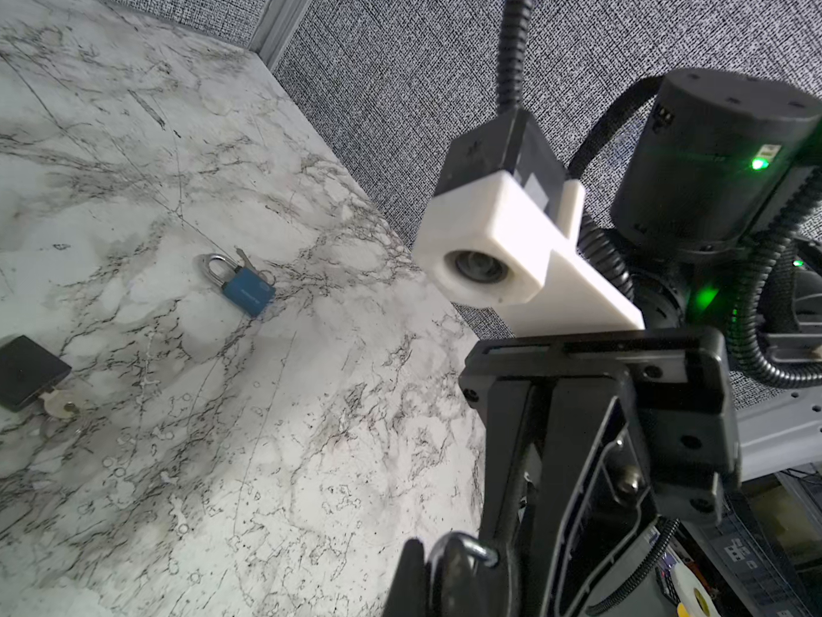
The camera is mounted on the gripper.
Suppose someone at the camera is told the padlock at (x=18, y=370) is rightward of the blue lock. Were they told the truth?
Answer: No.
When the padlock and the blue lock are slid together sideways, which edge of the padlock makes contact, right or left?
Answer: Right.
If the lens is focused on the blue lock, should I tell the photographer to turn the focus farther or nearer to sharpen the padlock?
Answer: Nearer.
